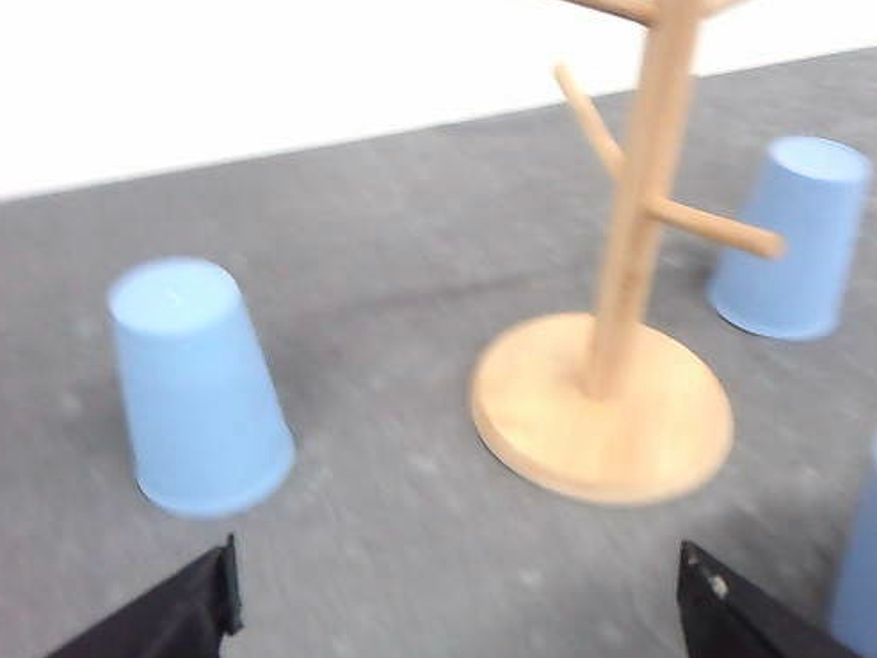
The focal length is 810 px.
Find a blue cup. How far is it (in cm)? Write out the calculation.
Location: (212, 445)
Opposite edges: (180, 259), (223, 513)
Size in the image = √((223 − 180)² + (513 − 259)²) = 258 px
Actual size ≈ 13.1 cm
Distance = focal length × actual size ÷ size in the image = 810 × 13.1 ÷ 258 = 41.1 cm
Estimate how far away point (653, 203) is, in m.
0.38
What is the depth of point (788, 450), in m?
0.46
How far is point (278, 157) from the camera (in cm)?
71.3
